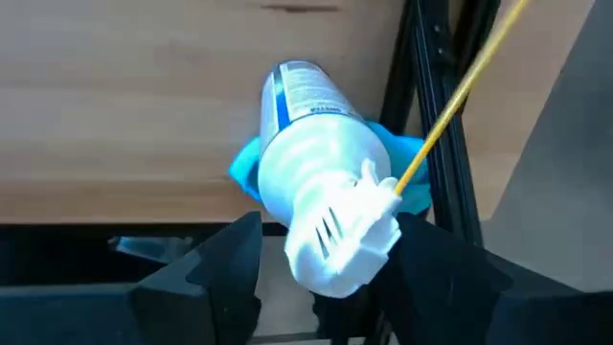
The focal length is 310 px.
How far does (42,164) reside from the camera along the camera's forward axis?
292 millimetres

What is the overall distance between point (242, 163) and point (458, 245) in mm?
238

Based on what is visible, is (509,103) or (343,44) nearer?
(343,44)

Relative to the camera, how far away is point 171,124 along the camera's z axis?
0.293m

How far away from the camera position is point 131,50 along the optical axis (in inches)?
10.06

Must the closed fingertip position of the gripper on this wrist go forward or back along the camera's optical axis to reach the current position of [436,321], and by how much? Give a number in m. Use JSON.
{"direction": "back", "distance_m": 0.029}

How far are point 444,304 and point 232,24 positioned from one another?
25.9cm

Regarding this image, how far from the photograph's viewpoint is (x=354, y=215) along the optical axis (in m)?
0.102

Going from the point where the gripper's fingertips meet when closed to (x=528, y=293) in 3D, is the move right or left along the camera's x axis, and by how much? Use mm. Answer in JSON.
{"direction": "right", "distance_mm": 30}

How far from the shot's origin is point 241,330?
83 millimetres

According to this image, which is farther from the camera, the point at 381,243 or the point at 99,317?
the point at 381,243

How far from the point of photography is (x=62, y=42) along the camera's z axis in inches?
9.66

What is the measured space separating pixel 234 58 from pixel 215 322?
250 millimetres

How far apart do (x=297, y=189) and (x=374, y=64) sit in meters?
0.206

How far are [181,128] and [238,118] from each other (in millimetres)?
55

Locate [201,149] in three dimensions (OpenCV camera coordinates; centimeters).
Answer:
(-10.6, -2.4, 31.0)

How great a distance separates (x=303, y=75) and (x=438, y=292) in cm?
18.4

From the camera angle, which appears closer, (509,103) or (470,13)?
(470,13)

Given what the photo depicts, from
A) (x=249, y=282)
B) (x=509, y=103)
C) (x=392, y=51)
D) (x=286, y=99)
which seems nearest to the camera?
(x=249, y=282)

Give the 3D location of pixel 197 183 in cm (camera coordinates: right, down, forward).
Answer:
(-11.6, 1.0, 32.9)

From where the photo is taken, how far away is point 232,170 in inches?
11.84

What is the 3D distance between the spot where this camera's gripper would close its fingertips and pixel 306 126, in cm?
5.9

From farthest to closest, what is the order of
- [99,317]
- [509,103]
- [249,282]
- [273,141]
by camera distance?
[509,103] > [273,141] > [249,282] > [99,317]

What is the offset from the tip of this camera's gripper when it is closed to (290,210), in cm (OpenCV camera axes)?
(-1.8, -0.3, 2.8)

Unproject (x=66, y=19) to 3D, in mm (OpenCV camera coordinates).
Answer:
(-186, -120, 238)

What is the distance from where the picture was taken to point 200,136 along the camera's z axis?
0.303m

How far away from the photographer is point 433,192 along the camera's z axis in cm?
19.3
